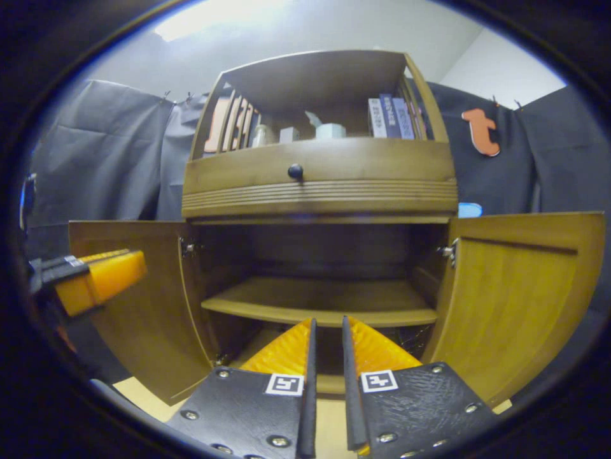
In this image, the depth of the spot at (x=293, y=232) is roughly 673 mm.
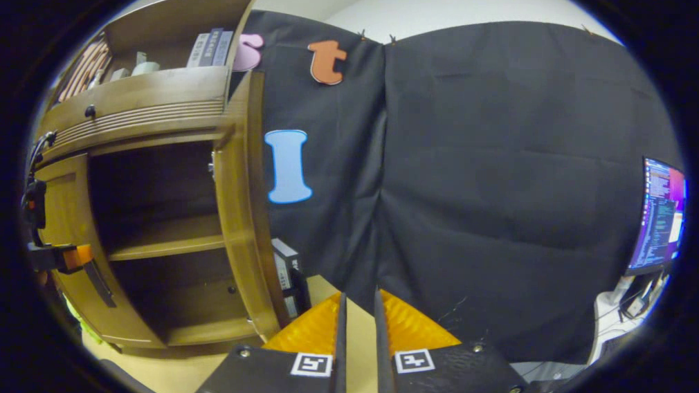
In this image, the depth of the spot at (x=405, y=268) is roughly 1012 mm.
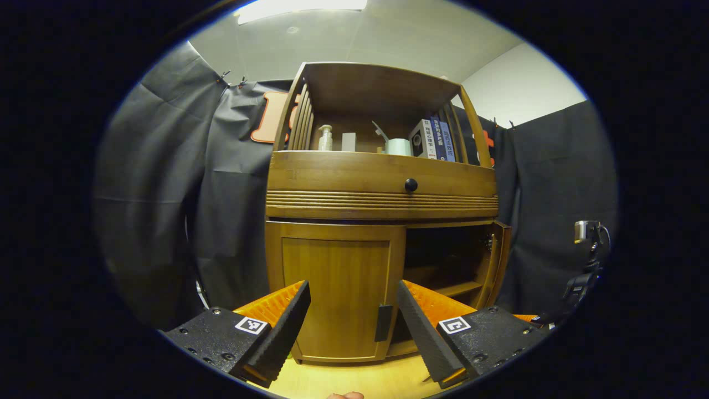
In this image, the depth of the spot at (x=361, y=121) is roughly 744 mm.
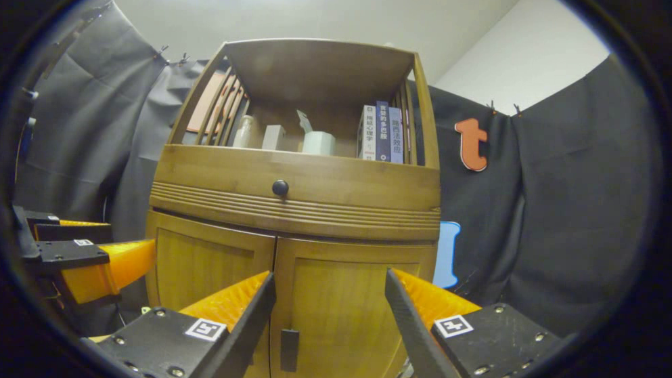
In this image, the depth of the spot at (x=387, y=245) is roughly 316 mm.
